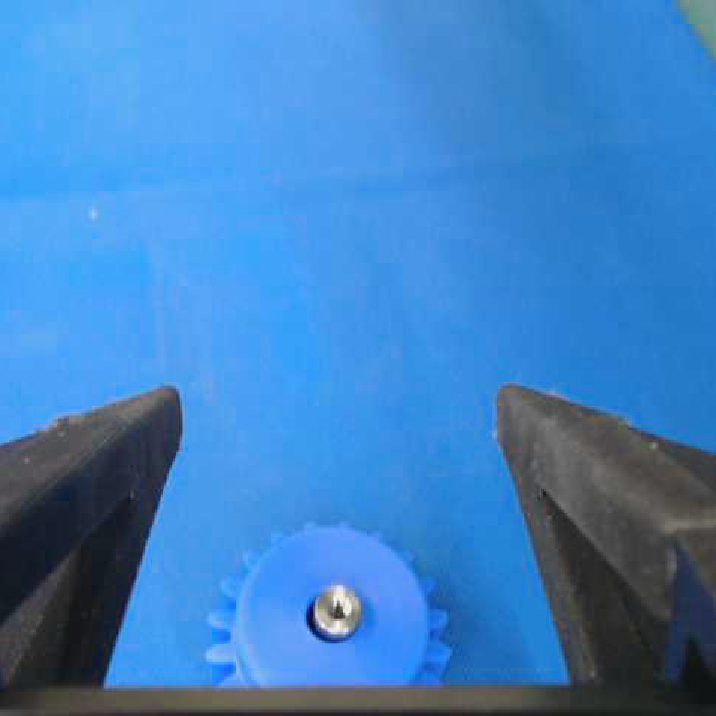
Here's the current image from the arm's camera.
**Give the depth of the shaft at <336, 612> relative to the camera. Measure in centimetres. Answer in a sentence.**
In camera coordinates, the shaft at <336, 612> has a depth of 24 centimetres.

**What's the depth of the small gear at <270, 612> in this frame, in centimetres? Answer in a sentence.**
The estimated depth of the small gear at <270, 612> from the camera is 24 centimetres.

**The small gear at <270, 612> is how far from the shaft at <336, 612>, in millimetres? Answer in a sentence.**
The Euclidean distance from the shaft at <336, 612> to the small gear at <270, 612> measures 16 millimetres.

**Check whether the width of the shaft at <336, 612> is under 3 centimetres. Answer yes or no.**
Yes.

